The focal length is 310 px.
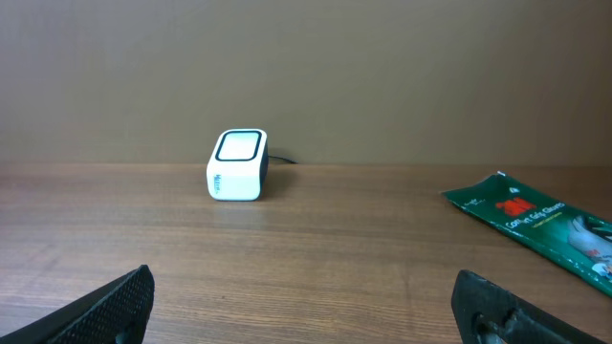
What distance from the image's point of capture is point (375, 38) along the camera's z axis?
1.741ft

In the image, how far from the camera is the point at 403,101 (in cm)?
57.1

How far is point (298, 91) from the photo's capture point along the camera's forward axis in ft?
1.922

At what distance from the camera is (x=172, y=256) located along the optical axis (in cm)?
40.0

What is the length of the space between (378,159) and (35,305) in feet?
1.828

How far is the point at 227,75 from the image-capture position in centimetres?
58.9

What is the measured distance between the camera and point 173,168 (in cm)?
66.1

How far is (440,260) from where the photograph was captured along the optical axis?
1.221 ft

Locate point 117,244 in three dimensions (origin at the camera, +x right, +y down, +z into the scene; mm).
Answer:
(-260, 102, 430)

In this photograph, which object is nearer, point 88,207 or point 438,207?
point 438,207

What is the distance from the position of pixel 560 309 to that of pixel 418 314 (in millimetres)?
140

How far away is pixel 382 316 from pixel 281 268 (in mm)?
126

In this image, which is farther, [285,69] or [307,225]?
[285,69]

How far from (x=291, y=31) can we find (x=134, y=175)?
427 millimetres

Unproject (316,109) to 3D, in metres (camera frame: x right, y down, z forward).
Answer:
(0.025, -0.119, 0.597)

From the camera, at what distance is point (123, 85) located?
24.54 inches

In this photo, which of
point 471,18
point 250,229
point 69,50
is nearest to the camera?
point 250,229

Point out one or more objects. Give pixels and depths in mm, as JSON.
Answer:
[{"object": "packet", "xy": [535, 226], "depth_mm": 401}]
